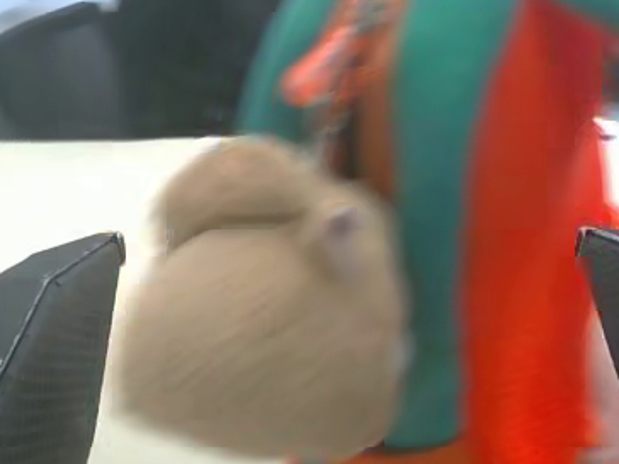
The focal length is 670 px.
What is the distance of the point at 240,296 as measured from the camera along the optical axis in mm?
131

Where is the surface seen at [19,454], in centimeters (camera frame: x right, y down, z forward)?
(-2.8, 2.2, 6.4)

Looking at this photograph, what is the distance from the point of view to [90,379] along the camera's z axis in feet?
0.279

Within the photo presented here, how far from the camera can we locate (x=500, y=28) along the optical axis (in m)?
0.145

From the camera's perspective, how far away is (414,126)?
0.498 ft

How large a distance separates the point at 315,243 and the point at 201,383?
1.36 inches

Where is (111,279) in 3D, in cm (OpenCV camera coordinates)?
(-2.9, 0.7, 9.7)

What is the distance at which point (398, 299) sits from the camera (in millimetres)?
147

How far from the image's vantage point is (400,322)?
147mm

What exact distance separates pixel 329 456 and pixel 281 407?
0.068 feet

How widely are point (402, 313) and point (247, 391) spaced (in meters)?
0.040

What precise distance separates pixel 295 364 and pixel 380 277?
0.083 feet

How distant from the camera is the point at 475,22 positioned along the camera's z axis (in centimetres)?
14.6

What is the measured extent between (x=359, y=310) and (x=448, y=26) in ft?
0.214

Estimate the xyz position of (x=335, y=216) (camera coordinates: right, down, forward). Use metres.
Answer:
(0.005, -0.003, 0.135)

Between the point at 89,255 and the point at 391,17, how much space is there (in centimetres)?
9.7

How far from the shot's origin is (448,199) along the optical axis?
0.155 meters

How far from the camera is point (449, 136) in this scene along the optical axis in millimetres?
151
